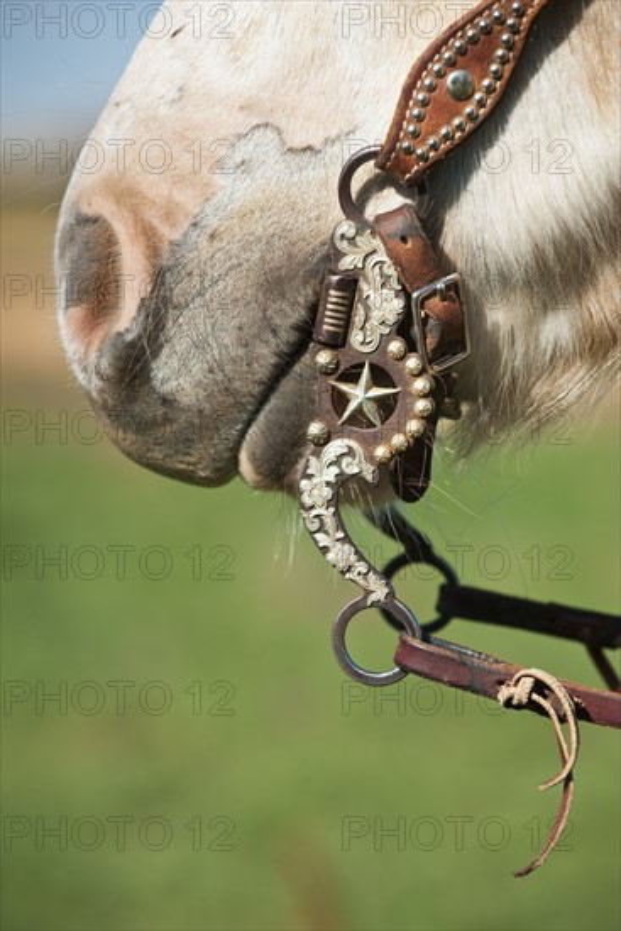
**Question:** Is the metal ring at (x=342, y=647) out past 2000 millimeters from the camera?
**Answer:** No

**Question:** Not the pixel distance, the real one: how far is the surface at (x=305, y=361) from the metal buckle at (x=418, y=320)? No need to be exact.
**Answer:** About 57 millimeters apart.

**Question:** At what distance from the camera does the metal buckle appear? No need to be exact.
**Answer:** Estimated at 899 millimeters.

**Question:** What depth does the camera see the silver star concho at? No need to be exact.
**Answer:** Looks like 915 millimeters.

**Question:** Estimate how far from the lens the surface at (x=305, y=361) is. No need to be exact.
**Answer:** The depth is 926 millimeters.

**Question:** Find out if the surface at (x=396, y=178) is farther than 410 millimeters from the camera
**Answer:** Yes

